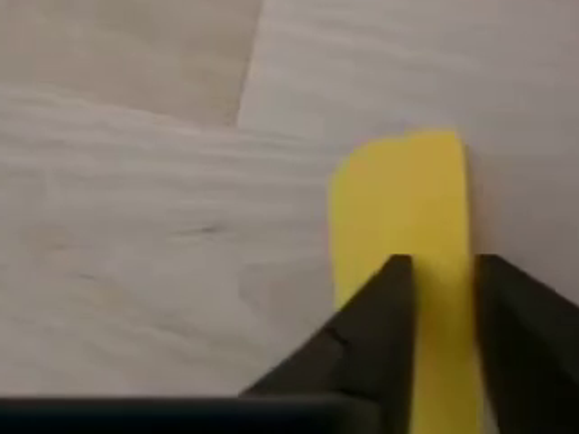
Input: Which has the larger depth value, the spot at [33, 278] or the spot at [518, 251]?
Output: The spot at [33, 278]
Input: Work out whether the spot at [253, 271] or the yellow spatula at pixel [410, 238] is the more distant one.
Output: The spot at [253, 271]
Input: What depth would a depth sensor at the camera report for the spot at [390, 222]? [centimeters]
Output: 11.0cm
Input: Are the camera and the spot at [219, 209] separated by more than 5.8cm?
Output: Yes
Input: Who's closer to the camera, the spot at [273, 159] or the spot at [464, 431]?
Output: The spot at [464, 431]
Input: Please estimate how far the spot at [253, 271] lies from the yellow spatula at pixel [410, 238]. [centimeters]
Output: 3.9cm
